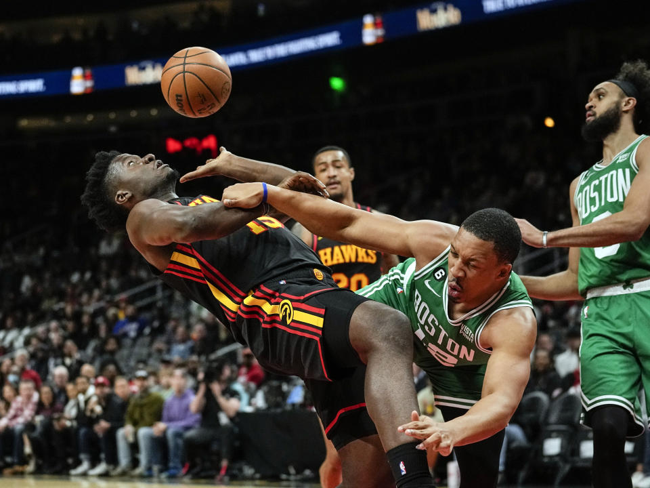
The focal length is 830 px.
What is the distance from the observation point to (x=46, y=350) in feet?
51.2

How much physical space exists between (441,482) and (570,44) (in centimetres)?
1182

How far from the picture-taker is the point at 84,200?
4.38 meters

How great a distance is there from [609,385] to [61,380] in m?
11.2

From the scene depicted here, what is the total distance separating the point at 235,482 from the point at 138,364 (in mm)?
4086

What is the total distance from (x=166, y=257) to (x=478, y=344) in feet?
5.11

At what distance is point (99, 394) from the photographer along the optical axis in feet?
40.2

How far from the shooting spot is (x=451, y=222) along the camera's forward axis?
14.3 m

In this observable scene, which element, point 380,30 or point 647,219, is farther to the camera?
point 380,30

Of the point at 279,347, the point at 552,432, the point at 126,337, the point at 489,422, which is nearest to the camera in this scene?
the point at 489,422

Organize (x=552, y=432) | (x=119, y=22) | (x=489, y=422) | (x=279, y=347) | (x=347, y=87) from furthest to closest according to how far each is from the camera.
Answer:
1. (x=119, y=22)
2. (x=347, y=87)
3. (x=552, y=432)
4. (x=279, y=347)
5. (x=489, y=422)

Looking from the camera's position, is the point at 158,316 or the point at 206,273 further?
the point at 158,316

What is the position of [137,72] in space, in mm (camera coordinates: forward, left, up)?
(20656, 4677, 4256)

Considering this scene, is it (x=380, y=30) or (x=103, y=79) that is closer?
(x=380, y=30)

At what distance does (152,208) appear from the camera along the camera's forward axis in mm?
3924

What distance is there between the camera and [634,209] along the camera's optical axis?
4.07 metres

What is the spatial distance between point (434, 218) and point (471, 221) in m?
12.1

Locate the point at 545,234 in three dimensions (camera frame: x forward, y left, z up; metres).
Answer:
(4.03, -1.07, 0.05)

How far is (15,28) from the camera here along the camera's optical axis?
87.2ft

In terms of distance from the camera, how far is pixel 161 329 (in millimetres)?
16000

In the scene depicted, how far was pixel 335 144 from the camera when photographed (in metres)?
20.1

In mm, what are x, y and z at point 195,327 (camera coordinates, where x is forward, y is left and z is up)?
(14438, 2256, -1443)

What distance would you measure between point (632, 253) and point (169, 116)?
22229 millimetres
